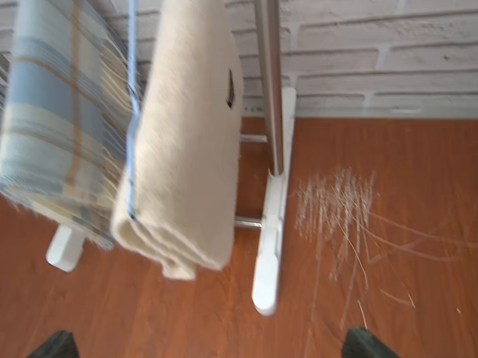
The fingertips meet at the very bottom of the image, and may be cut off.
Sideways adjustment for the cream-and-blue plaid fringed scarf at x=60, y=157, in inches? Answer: left: 7 inches
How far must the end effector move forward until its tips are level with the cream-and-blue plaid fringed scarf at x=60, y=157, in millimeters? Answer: 253 millimeters
